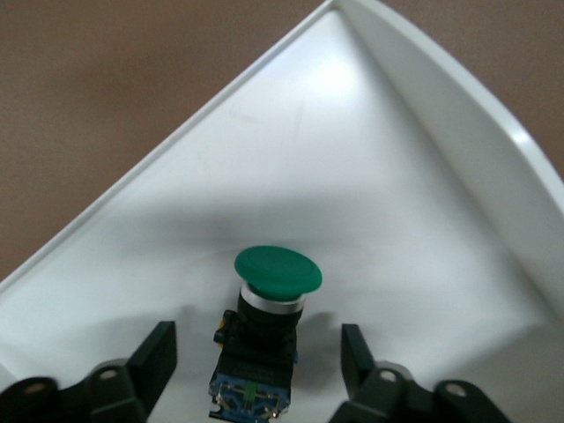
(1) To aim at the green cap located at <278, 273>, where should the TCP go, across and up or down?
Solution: Right: 0.3 in, up: 1.2 in.
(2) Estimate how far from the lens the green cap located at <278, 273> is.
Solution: ~6.5 in.
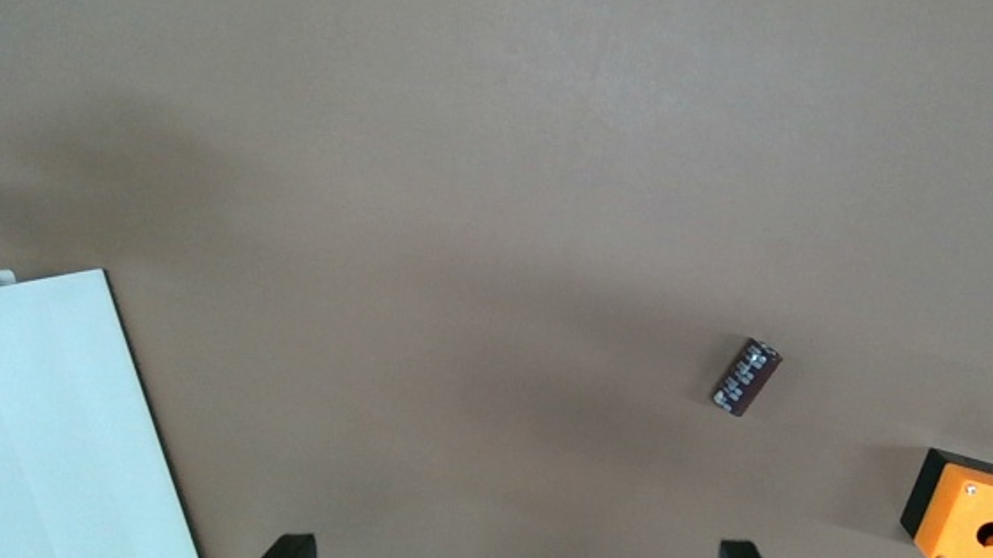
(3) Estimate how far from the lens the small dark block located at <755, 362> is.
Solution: ~21.9 in.
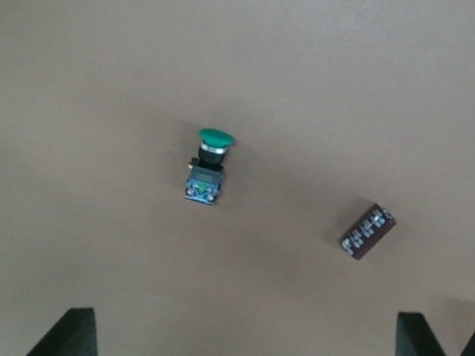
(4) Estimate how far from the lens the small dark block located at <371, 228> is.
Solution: ~22.1 in.
